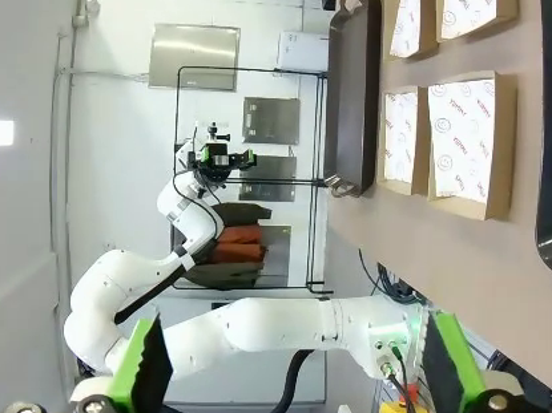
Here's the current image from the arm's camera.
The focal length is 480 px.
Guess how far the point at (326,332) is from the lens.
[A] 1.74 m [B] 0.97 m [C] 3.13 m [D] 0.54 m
[B] 0.97 m
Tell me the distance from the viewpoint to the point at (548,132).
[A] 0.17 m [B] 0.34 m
[B] 0.34 m
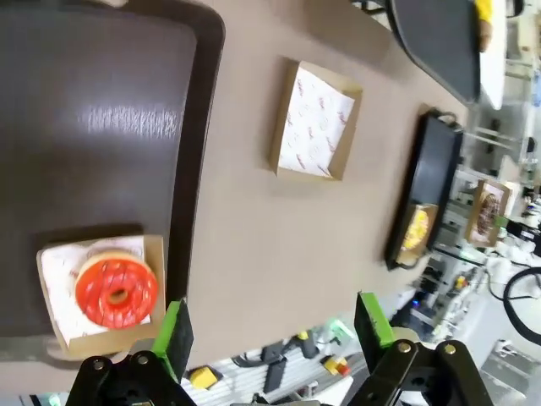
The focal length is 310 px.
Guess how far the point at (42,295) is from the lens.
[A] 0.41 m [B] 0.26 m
[B] 0.26 m
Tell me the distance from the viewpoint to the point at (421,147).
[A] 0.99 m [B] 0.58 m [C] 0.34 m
[B] 0.58 m
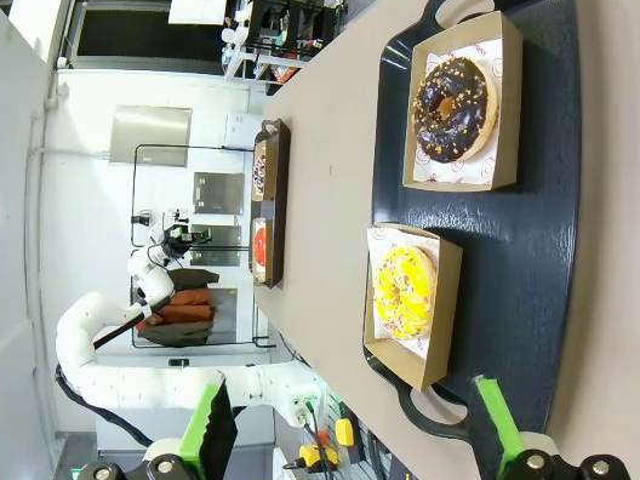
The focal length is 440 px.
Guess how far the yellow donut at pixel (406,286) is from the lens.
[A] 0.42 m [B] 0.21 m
[A] 0.42 m
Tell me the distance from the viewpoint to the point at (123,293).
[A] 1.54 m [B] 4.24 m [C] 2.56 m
[B] 4.24 m
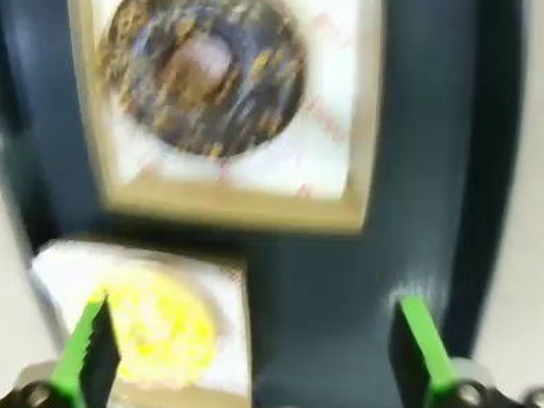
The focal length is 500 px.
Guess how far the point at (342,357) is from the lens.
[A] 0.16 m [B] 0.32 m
[B] 0.32 m
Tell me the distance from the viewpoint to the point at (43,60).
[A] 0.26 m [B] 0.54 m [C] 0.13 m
[A] 0.26 m
